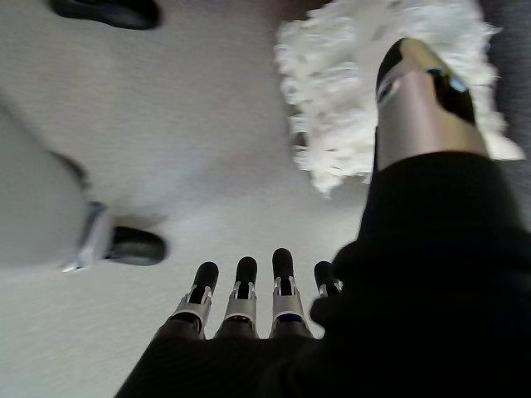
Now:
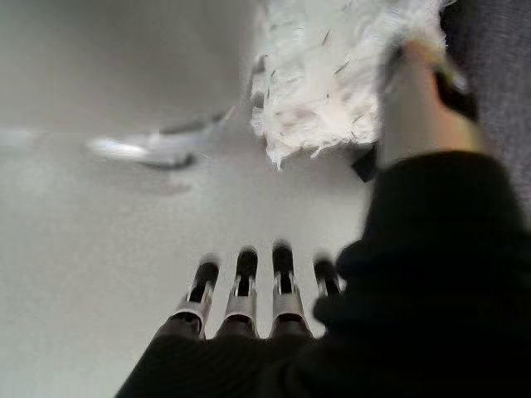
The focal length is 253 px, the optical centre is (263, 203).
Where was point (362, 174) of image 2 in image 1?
hidden
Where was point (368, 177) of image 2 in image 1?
hidden
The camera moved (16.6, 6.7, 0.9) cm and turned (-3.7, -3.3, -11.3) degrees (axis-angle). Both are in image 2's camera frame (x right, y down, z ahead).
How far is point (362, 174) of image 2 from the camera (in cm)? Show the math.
In image 1: hidden, so can't triangulate
Depth ~ 65.5 cm
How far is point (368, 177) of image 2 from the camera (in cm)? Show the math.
In image 1: hidden, so can't triangulate
Depth ~ 65.9 cm
